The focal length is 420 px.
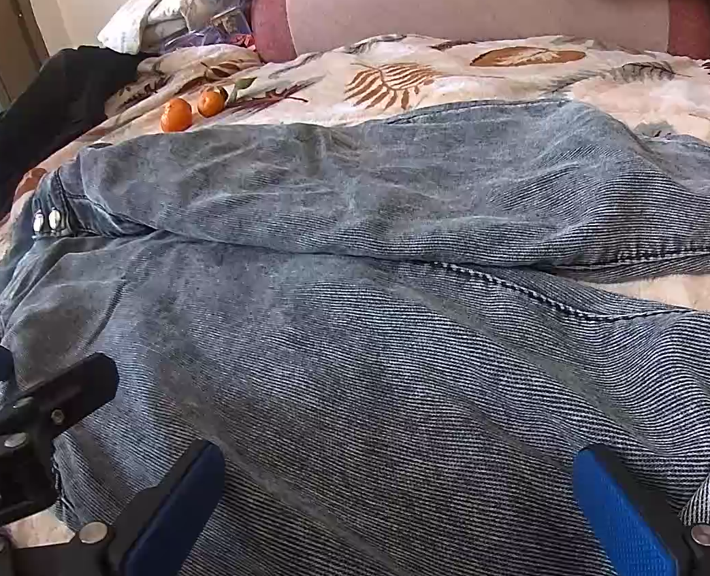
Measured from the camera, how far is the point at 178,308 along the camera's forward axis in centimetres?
18.7

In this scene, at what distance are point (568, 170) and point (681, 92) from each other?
0.302m

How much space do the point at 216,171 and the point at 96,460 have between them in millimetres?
168

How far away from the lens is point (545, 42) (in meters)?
0.476

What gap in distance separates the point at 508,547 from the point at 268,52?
77.8cm

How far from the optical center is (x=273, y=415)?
0.448 feet

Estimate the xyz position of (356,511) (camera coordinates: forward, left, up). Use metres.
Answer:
(0.109, 0.001, -0.064)

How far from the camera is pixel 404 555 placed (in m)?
0.097

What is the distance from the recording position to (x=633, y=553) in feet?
0.195

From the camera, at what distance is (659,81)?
323 mm

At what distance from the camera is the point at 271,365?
151 millimetres

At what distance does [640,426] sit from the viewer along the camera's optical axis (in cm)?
10.2

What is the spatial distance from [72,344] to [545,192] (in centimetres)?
24.8

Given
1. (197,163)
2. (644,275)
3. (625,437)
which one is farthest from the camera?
(197,163)

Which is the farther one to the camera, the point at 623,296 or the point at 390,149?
the point at 390,149

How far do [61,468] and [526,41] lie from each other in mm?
672

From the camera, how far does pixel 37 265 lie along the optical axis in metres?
0.243

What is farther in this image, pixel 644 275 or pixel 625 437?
pixel 644 275

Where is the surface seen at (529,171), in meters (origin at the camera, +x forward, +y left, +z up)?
(0.200, -0.090, 0.063)

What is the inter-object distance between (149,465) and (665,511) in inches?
6.19

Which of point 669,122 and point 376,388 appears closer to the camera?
point 376,388

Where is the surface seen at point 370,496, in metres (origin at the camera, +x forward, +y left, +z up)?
(0.112, -0.004, -0.061)

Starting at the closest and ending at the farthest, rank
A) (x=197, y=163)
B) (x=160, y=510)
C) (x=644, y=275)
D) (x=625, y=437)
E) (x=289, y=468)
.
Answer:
(x=160, y=510)
(x=625, y=437)
(x=289, y=468)
(x=644, y=275)
(x=197, y=163)
